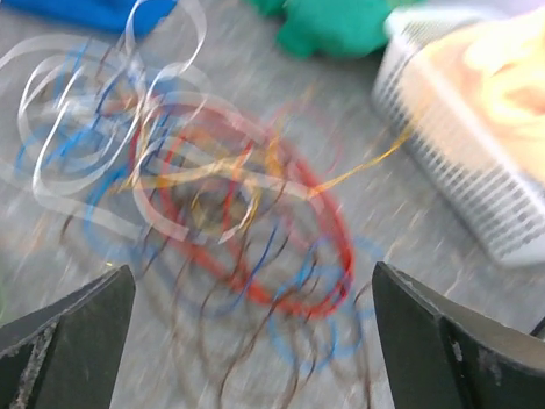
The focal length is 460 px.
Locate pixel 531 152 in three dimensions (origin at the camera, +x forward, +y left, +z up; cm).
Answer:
(52.5, -29.4, 5.9)

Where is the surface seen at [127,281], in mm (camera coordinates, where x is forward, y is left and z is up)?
(144, 47, -25)

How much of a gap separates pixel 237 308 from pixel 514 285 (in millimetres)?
343

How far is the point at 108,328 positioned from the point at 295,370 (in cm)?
26.4

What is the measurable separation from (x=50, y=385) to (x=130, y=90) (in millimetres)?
402

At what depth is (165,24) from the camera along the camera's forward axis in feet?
1.749

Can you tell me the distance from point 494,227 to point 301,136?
0.235 meters

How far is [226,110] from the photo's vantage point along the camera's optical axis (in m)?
0.492

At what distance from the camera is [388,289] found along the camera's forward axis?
0.135 m

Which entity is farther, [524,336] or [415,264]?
[415,264]

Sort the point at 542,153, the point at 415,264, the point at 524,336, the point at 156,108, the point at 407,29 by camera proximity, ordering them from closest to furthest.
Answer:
the point at 524,336, the point at 156,108, the point at 415,264, the point at 542,153, the point at 407,29

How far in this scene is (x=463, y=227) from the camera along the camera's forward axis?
54.6 centimetres

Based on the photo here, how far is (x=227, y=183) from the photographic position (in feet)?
1.416

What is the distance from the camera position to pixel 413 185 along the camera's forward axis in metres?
0.551

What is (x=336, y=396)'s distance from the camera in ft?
1.185

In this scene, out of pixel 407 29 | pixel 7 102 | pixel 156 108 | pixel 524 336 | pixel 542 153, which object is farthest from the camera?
pixel 407 29

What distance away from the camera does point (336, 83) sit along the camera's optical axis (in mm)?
605

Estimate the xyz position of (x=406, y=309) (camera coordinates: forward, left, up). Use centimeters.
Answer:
(11.9, -3.5, -2.7)

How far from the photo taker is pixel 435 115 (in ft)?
1.705

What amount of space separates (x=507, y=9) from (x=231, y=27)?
39.9 cm

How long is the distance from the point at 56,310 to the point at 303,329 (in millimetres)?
302

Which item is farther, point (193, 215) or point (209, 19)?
point (209, 19)
